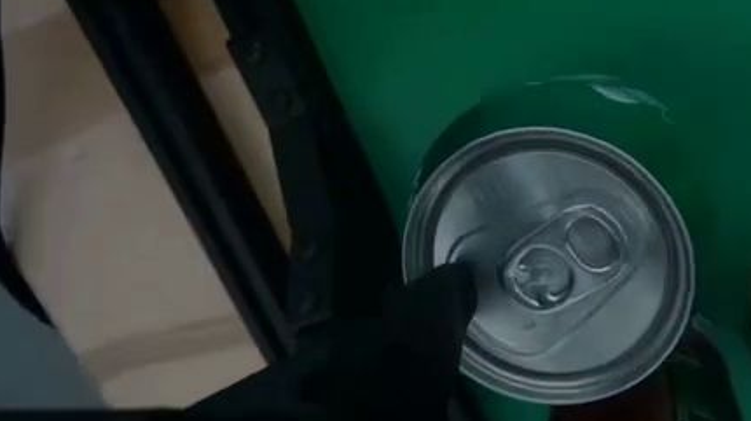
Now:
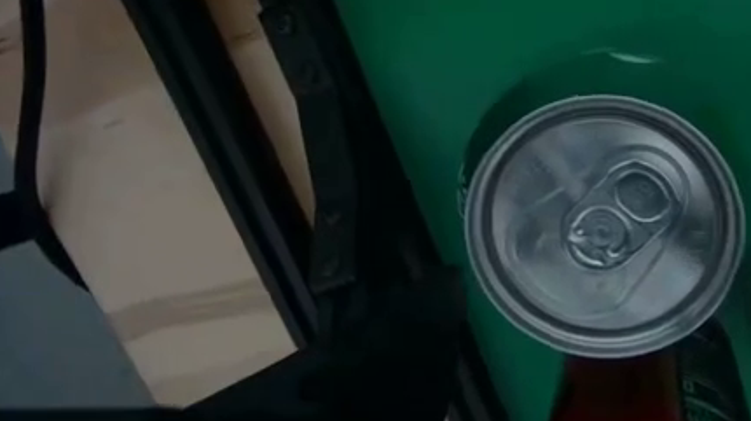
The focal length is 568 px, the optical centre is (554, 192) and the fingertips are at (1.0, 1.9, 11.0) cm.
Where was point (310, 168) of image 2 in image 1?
[284, 201]
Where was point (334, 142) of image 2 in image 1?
[309, 173]
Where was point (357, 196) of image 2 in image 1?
[334, 228]
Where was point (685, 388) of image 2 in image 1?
[680, 420]
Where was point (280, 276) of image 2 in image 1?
[258, 312]
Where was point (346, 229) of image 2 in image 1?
[323, 263]
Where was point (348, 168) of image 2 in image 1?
[324, 199]
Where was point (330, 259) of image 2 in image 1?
[307, 296]
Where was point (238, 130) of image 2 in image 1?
[209, 162]
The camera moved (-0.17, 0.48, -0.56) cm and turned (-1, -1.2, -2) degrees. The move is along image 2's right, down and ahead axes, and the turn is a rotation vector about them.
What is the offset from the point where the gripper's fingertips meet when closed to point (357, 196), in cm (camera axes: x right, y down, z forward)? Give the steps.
In image 1: (334, 228)
Lens distortion: small
With the camera's turn undone = (334, 228) rotated by (1, 1.2, 2) degrees = (347, 210)
Parallax in y = 210 - 196 = 14 px
Pixels from centre = 210 - 192 = 18 px
Depth = (focal length · move down - pixels from centre · move ahead) / parallax = (568 · 0.48 - 18 · (-0.56)) / 14 = (272.64 - (-10.08)) / 14 = 282.72 / 14 = 20.2 cm
Right of the camera = (x - centre x) · depth / focal length = (357 - 554) · 20.2 / 568 = -7.0 cm
Down from the camera = (y - centre y) · depth / focal length = (196 - 192) · 20.2 / 568 = 0.1 cm
Offset = (right, down, depth) - fingertips = (-7.0, 0.1, 20.2) - (1.0, 1.9, 11.0) = (-8.0, -1.8, 9.2) cm
Would closing now pinch that exact spot? no
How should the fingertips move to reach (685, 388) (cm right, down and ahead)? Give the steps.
In image 1: (680, 420)
Lens distortion: small
With the camera's turn undone = (680, 420) rotated by (1, 1.2, 2) degrees = (684, 414)
Parallax in y = 414 - 388 = 26 px
Pixels from centre = 414 - 192 = 222 px
Depth = (focal length · move down - pixels from centre · move ahead) / parallax = (568 · 0.48 - 222 · (-0.56)) / 26 = (272.64 - (-124.32)) / 26 = 396.96 / 26 = 15.3 cm
Right of the camera = (x - centre x) · depth / focal length = (685 - 554) · 15.3 / 568 = 3.5 cm
Down from the camera = (y - centre y) · depth / focal length = (388 - 192) · 15.3 / 568 = 5.3 cm
Offset = (right, down, depth) - fingertips = (3.5, 5.3, 15.3) - (1.0, 1.9, 11.0) = (2.5, 3.4, 4.3) cm
Would closing now pinch that exact spot? no
